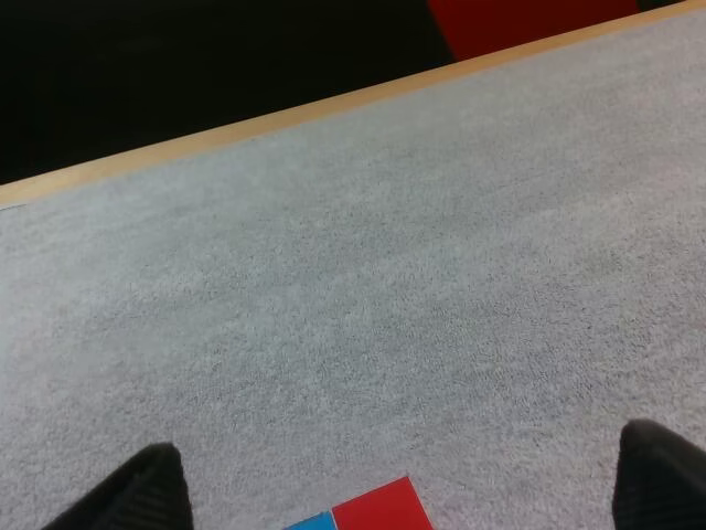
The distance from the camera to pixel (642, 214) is 49 cm.
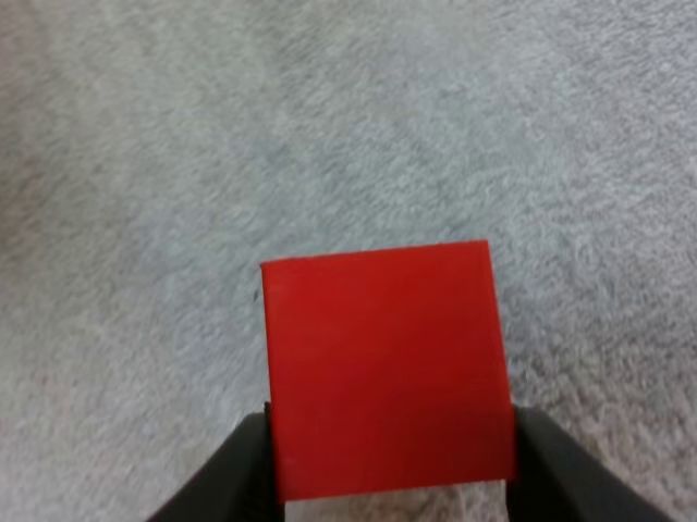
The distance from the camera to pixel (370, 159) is 24 cm.
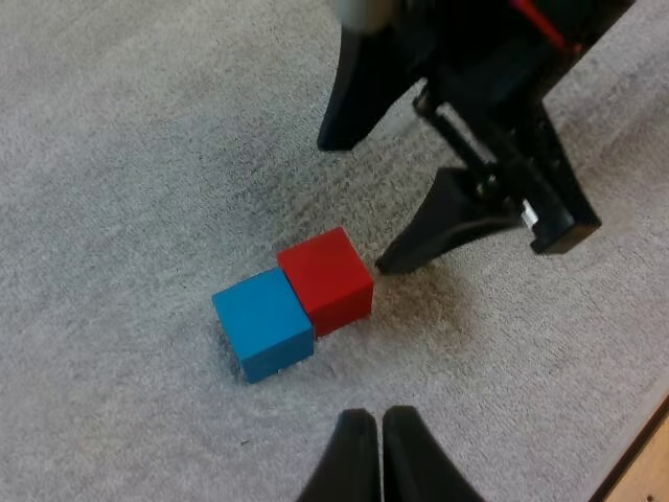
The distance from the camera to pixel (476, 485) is 32 cm.
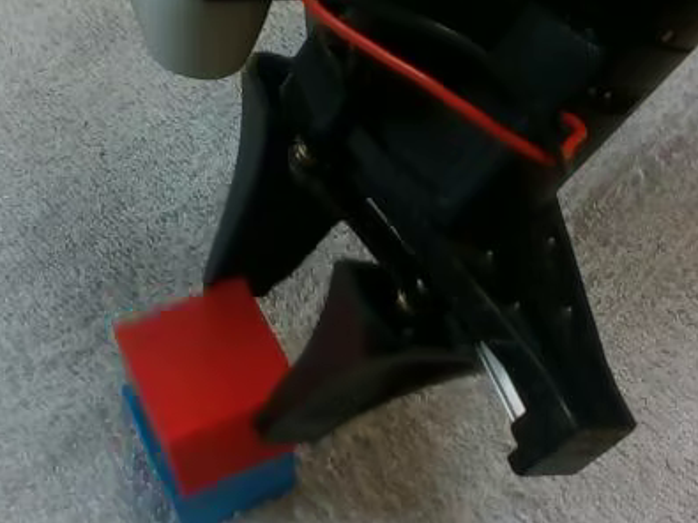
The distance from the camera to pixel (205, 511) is 33 cm.
